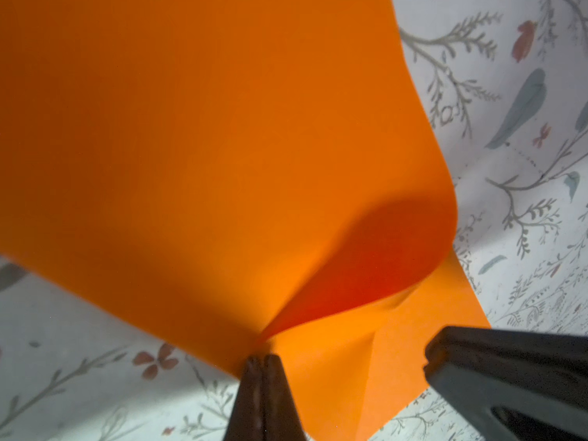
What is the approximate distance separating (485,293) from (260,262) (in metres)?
0.158

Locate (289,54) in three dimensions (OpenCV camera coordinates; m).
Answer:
(-0.002, -0.036, 0.061)

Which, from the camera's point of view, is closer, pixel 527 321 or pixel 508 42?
pixel 508 42

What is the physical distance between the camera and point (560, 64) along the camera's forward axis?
0.384 feet

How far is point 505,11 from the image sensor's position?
0.091 m

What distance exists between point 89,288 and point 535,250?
0.768 feet

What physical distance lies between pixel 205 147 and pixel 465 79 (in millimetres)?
89

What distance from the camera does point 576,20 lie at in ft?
0.364

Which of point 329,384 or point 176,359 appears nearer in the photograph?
point 176,359

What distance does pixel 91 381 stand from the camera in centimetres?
6.6

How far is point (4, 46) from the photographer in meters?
0.037

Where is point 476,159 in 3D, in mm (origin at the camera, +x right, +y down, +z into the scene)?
(73, -23, 114)

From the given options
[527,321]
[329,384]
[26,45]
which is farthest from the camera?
[527,321]

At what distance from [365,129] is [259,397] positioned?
0.078 meters

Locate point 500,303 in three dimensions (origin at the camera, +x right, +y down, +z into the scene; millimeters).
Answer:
(134, 51, 189)

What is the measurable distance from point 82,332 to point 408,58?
11.2 cm

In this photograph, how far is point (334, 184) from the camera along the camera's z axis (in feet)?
0.268

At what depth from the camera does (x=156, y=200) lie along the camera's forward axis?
5.8cm

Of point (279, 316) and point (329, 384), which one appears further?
point (329, 384)

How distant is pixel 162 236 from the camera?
0.061 m

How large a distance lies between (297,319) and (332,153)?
0.053 meters

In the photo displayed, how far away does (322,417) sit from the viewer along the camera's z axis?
0.427 feet

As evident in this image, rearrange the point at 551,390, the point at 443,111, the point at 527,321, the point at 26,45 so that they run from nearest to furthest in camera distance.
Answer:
the point at 26,45 < the point at 551,390 < the point at 443,111 < the point at 527,321
